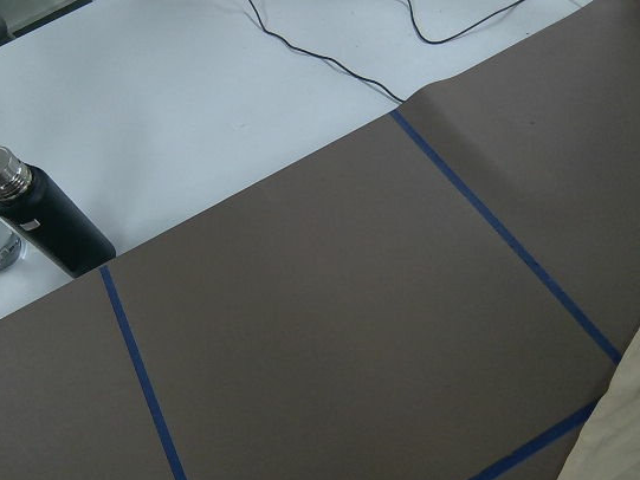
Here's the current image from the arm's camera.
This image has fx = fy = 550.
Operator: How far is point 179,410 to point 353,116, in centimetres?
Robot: approximately 50.4 centimetres
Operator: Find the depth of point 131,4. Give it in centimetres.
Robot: approximately 105.7 centimetres
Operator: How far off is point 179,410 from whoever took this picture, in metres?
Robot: approximately 0.536 metres
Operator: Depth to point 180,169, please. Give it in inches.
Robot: approximately 32.7 inches
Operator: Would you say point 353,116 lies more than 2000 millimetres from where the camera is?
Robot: no
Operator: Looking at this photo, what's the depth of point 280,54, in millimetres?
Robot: approximately 931 millimetres
